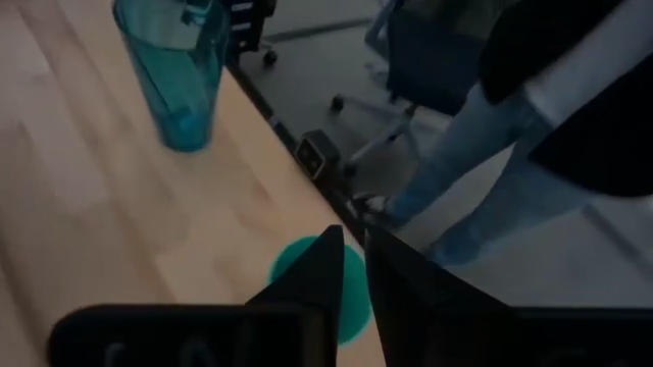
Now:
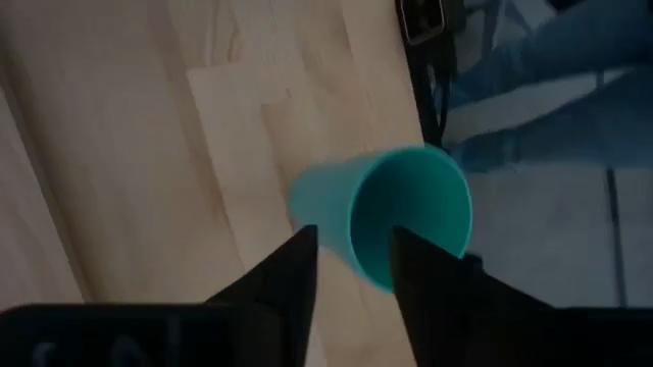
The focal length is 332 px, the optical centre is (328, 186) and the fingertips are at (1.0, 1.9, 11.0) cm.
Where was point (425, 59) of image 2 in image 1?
[328, 185]
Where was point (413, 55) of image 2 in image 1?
[319, 185]
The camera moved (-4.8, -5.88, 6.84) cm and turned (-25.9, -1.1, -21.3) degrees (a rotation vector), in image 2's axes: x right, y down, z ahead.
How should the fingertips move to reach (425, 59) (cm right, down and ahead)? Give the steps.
In image 1: (328, 185)
Lens distortion: small
Without the rotation = (328, 185) rotated by (25.9, 1.1, 21.3) degrees = (365, 29)
Parallax in x = 365 − 425 = -60 px
Pixels from centre = 365 − 328 = 37 px
Depth = (focal length × move right − pixels from centre × move ahead) ÷ parallax = (332 × (-4.8) − 37 × 6.84) ÷ (-60) = (-1593.6 − 253.08) ÷ (-60) = -1846.68 ÷ (-60) = 30.8 cm
Right of the camera ≈ 9.1 cm
Down from the camera ≈ -11.9 cm
Offset = (right, down, depth) − fingertips = (9.1, -11.9, 30.8) − (1.0, 1.9, 11.0) = (8.1, -13.8, 19.8) cm
Is that point where the fingertips would close? no
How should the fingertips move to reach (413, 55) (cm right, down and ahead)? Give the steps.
In image 1: (319, 185)
Lens distortion: small
Without the rotation = (319, 185) rotated by (25.9, 1.1, 21.3) degrees = (356, 25)
Parallax in x = 356 − 413 = -57 px
Pixels from centre = 356 − 328 = 28 px
Depth = (focal length × move right − pixels from centre × move ahead) ÷ parallax = (332 × (-4.8) − 28 × 6.84) ÷ (-57) = (-1593.6 − 191.52) ÷ (-57) = -1785.12 ÷ (-57) = 31.3 cm
Right of the camera = (x − centre x) × depth ÷ focal length = (413 − 328) × 31.3 ÷ 332 = 8.0 cm
Down from the camera = (y − centre y) × depth ÷ focal length = (55 − 186) × 31.3 ÷ 332 = -12.4 cm
Offset = (right, down, depth) − fingertips = (8.0, -12.4, 31.3) − (1.0, 1.9, 11.0) = (7.0, -14.3, 20.3) cm
Is that point where the fingertips would close? no
